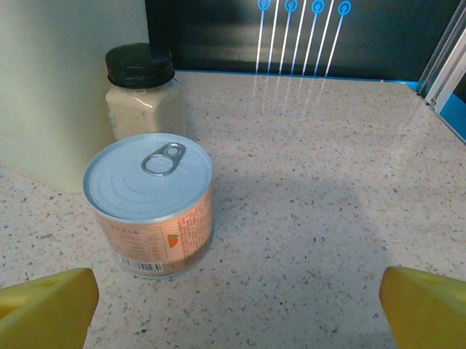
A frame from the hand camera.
need width of the dark cap at pixel (133, 68)
1.6 inches.
